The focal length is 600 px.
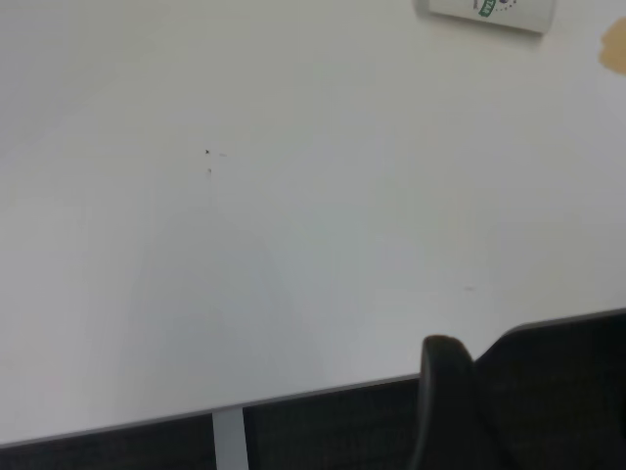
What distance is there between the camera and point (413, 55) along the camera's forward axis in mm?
604

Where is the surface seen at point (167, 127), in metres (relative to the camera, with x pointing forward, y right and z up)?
(0.567, -0.143, 0.108)

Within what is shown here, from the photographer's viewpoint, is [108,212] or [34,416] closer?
[34,416]

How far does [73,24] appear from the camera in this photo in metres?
0.619

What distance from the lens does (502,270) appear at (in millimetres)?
507

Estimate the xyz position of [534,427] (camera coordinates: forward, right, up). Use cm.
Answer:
(126.9, 45.1, -38.9)

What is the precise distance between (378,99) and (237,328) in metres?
0.261

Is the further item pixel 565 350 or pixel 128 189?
pixel 565 350

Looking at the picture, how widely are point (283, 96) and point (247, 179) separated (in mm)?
98

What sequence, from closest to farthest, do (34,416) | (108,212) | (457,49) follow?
(34,416), (108,212), (457,49)

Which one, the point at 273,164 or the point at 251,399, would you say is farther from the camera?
the point at 273,164

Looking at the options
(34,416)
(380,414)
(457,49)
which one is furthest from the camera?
(380,414)

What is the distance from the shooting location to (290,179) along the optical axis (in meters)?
0.544

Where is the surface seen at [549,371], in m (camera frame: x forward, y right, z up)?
(1.315, 0.499, -0.282)

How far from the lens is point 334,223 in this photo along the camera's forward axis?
525 millimetres

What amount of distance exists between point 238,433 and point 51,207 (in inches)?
33.47

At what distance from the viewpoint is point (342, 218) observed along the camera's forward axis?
0.527 m

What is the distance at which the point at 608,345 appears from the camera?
1339 mm

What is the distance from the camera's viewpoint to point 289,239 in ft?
1.702

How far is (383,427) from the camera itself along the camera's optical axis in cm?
127.6

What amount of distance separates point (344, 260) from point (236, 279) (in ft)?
0.306

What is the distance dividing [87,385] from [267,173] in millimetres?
231

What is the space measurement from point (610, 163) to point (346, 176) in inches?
9.48
